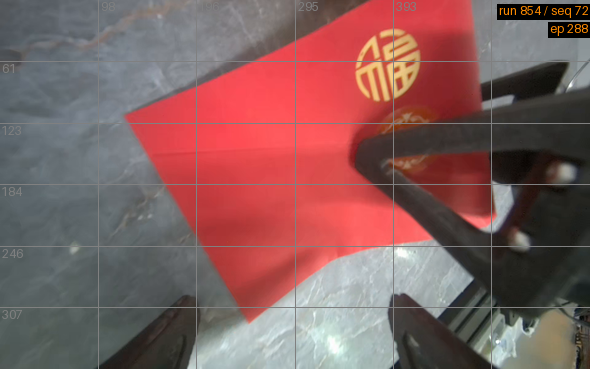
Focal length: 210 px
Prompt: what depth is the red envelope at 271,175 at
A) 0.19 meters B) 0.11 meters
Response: B

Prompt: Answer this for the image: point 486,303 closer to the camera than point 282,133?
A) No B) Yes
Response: A

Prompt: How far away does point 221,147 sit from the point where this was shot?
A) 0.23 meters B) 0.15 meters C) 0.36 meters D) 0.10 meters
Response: D

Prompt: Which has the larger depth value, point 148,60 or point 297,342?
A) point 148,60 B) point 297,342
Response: B

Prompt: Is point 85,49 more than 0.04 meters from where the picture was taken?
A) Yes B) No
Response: A

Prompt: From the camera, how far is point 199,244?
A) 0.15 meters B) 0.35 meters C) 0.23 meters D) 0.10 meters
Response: D

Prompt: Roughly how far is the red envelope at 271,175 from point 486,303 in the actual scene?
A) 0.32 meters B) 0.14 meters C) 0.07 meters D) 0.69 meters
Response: A

